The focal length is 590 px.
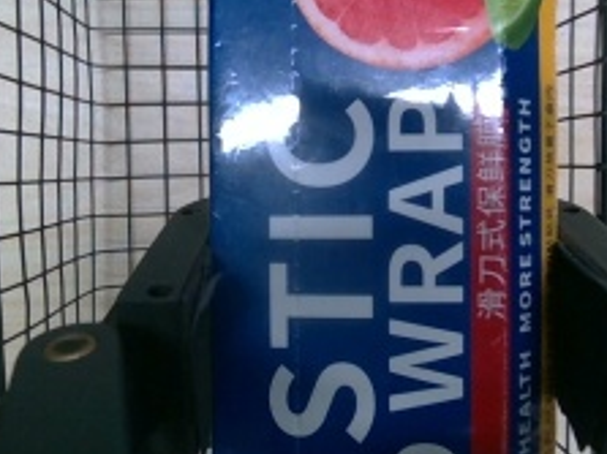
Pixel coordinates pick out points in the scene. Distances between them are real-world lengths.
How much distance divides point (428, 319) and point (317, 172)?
0.025 meters

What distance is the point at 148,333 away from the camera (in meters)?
0.072

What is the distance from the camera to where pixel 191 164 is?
21.4 centimetres

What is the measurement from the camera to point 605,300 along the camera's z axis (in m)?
0.072

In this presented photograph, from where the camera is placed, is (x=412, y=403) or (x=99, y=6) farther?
(x=99, y=6)

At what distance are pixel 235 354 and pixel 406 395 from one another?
0.024 m

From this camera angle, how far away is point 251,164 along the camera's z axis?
80mm

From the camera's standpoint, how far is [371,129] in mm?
78

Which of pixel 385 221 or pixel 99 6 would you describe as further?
pixel 99 6

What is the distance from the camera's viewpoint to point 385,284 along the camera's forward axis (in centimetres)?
7.9

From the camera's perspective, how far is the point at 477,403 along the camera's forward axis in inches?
3.10

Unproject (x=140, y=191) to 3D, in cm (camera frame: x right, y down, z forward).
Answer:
(-5.9, -1.3, 21.4)

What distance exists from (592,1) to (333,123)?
182 mm

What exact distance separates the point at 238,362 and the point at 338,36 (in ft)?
0.151

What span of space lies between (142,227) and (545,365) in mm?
164

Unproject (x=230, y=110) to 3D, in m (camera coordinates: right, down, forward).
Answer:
(-0.010, -0.016, 0.080)

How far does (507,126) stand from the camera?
0.077m

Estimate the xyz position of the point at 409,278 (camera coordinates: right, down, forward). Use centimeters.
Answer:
(1.4, 0.7, 7.9)

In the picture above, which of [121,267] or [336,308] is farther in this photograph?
[121,267]

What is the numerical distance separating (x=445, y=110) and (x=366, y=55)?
0.042ft

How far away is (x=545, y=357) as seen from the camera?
0.081m
